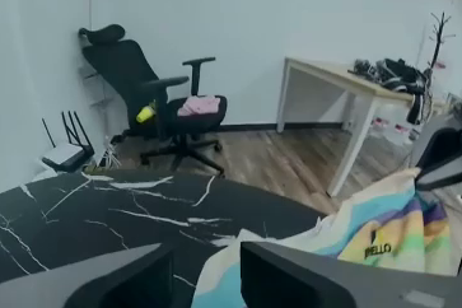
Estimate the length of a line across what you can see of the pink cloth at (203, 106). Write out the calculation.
Actual size ≈ 22.3 cm
Edges: (181, 106), (218, 106)
Apparent size = 218 − 181 = 37 px
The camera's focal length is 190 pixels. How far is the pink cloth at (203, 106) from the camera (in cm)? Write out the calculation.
Distance = focal length × actual size ÷ apparent size = 190 × 22.3 ÷ 37 = 114.5 cm
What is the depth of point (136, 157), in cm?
151.2
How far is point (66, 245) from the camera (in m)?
0.179
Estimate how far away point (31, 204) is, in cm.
22.1
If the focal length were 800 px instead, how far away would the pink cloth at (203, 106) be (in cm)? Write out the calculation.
Distance = focal length × actual size ÷ apparent size = 800 × 22.3 ÷ 37 = 482.2 cm
